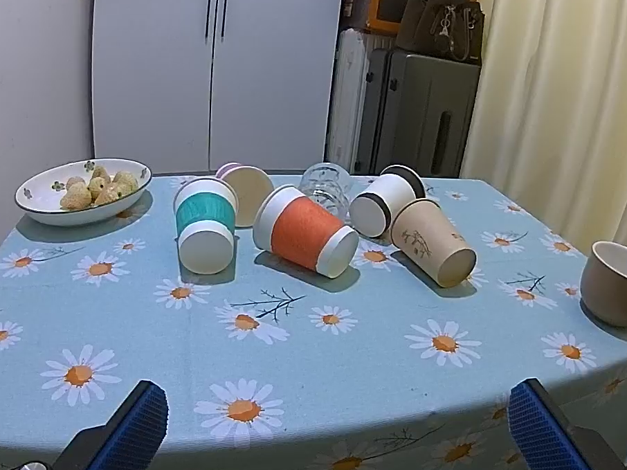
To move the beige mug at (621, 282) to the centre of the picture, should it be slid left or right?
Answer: left
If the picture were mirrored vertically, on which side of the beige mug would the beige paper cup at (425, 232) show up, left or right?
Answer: left
